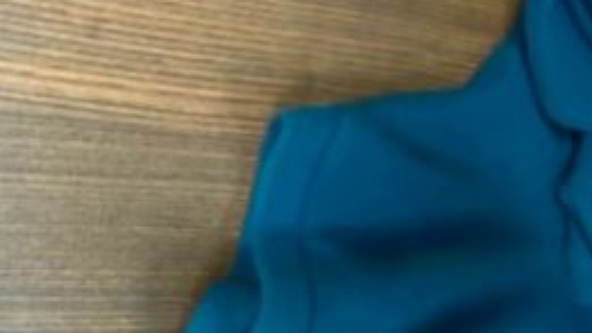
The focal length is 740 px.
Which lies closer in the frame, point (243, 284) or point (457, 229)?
point (243, 284)

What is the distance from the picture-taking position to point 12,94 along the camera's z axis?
22.7cm

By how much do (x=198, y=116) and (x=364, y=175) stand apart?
6.1 centimetres

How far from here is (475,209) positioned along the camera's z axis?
27.8 centimetres

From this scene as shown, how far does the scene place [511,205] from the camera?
0.284 metres

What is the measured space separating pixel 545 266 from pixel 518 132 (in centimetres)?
5.6

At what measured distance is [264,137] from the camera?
257 millimetres

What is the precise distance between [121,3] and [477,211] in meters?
0.149

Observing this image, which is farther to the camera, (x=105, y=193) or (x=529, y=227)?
(x=529, y=227)

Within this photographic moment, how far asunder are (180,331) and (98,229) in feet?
0.151

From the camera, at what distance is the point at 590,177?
27.6 centimetres

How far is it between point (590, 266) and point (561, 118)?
63mm

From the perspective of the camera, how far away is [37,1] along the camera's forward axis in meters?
0.226

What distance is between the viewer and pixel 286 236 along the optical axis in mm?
254

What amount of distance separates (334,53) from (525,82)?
72mm

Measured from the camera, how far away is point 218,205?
255 millimetres

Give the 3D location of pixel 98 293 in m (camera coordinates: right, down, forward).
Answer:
(-0.065, 0.041, 0.246)

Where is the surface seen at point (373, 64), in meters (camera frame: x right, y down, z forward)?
(0.028, -0.038, 0.268)

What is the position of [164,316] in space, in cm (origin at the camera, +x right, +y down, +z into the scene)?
(-4.5, 5.0, 25.4)

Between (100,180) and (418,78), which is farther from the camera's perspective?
(418,78)

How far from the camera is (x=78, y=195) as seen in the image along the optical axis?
9.41 inches
